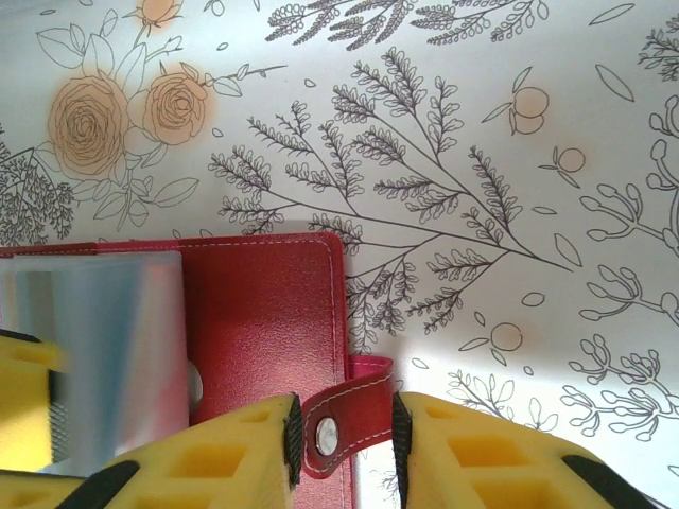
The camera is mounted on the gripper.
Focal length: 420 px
The straight-line distance between the surface at (601, 325) and the surface at (221, 77) is 14.6 centimeters.
The Euclidean distance from the surface at (239, 192) to the surface at (85, 489) measures 10.6 centimeters.
Between the surface at (601, 325) and the surface at (186, 87), the one more in the foreground is the surface at (601, 325).
Of the pair the surface at (650, 281) and the surface at (221, 77), the one farther out is the surface at (221, 77).
The surface at (239, 192) is more remote from the camera than the surface at (85, 489) by 9.1 centimeters.
Measured point to point, the surface at (115, 75) and the surface at (186, 87) are 3.3 centimeters apart.
The depth at the surface at (115, 75) is 15.7 centimeters.
